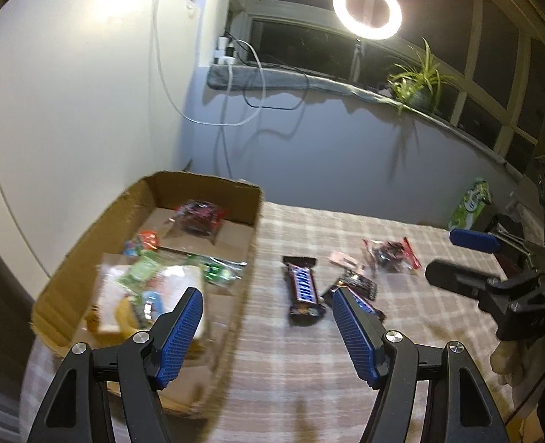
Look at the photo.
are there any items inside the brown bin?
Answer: Yes, the brown bin holds several packaged items.
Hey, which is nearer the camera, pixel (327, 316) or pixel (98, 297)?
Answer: pixel (98, 297)
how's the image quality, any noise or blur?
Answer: The scene is bright enough to make out the main objects, but the image is a bit soft and fine detail like package text isn't readable.
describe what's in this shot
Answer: A brown bin of packaged items sits on a light tabletop next to a scatter of small packets, with dark gripper parts at the bottom and right edges and a plant by the windows behind.
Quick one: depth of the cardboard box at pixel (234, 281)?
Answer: 24.3 centimeters
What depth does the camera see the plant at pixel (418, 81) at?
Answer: 54.9 centimeters
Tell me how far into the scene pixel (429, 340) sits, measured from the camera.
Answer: 20.9 centimeters
